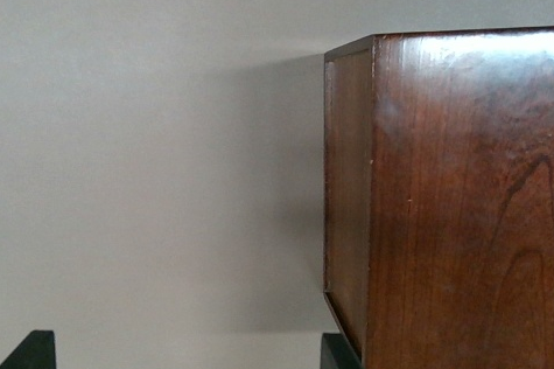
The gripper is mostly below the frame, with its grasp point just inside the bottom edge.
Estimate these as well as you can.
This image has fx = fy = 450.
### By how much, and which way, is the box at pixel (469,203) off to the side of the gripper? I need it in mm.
Right 249 millimeters

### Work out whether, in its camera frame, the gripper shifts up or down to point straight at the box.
Up

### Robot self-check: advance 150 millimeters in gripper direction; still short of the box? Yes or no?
Yes

